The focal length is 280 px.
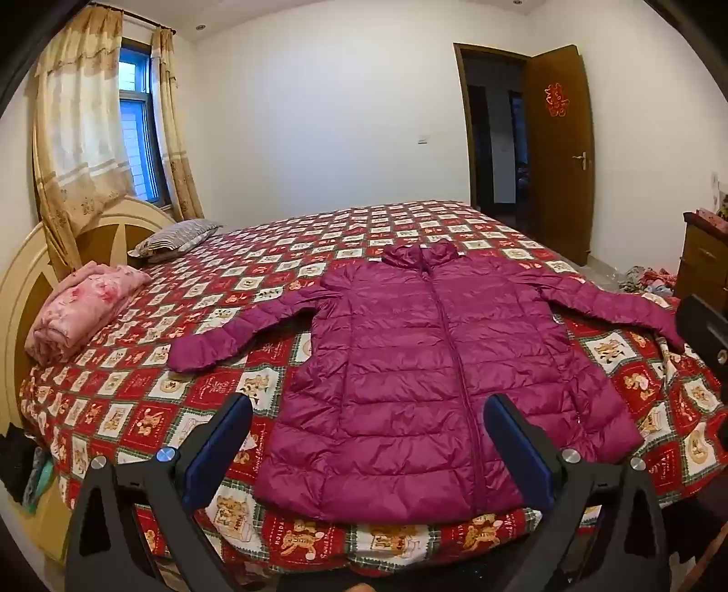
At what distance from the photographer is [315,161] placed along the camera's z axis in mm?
2010

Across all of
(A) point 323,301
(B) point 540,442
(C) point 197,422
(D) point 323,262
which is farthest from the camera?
(D) point 323,262

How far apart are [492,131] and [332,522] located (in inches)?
169.19

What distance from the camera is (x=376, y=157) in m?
2.04

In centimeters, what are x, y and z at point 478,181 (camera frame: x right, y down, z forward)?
(154.2, -179.6, 338.5)

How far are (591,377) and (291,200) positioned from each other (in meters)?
2.31

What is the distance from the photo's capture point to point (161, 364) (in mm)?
441

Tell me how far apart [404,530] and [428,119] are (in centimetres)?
251.4

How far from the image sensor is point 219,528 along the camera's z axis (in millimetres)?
198

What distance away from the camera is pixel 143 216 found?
1.25 metres

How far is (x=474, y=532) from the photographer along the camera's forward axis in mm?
185

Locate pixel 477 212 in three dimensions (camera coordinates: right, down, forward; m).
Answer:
(0.510, -0.460, 1.178)

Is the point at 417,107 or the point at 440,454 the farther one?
the point at 417,107

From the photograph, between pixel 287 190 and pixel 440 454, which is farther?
pixel 287 190

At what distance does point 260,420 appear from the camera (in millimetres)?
327

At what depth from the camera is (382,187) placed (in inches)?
85.45

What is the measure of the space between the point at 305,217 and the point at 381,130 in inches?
44.25
